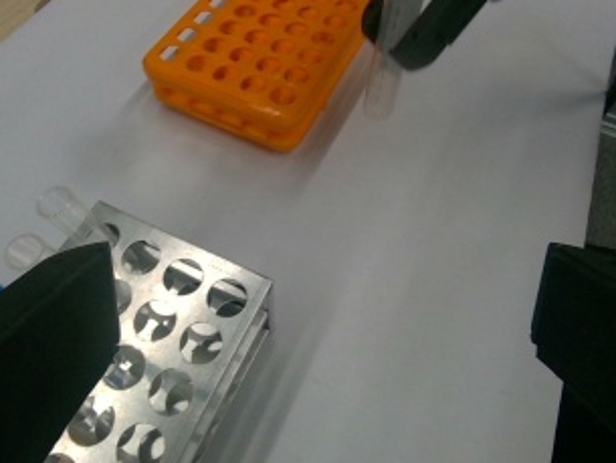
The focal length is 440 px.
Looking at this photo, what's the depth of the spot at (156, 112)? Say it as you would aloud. Thirty-four centimetres
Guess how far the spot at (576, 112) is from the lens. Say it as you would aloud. Thirty-seven centimetres
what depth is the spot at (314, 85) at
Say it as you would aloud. Thirty centimetres
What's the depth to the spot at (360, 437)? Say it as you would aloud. Twenty-four centimetres
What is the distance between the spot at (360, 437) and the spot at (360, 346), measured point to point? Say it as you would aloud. Five centimetres
